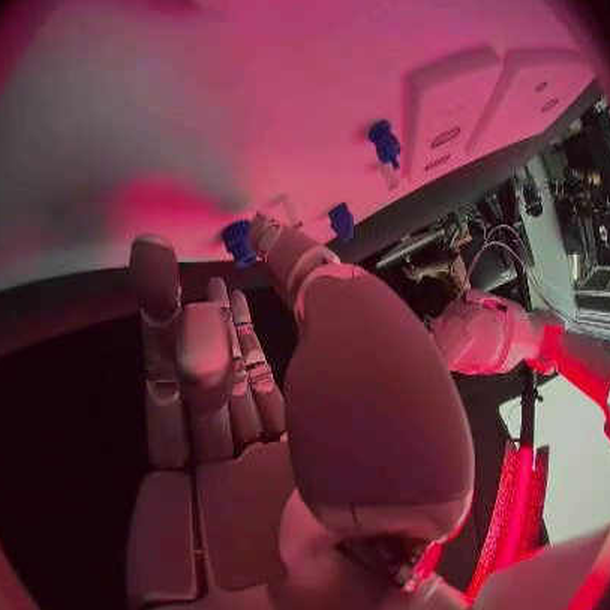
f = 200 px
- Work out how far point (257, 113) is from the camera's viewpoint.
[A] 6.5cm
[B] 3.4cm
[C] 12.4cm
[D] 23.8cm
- [A] 6.5cm
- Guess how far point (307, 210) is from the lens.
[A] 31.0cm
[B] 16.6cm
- [B] 16.6cm
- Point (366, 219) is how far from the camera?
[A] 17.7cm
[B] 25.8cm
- [B] 25.8cm
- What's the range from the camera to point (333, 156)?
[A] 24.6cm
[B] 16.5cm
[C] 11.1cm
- [C] 11.1cm
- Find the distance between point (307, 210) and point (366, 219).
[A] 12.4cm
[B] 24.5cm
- [A] 12.4cm
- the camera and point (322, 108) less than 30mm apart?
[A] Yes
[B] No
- [B] No
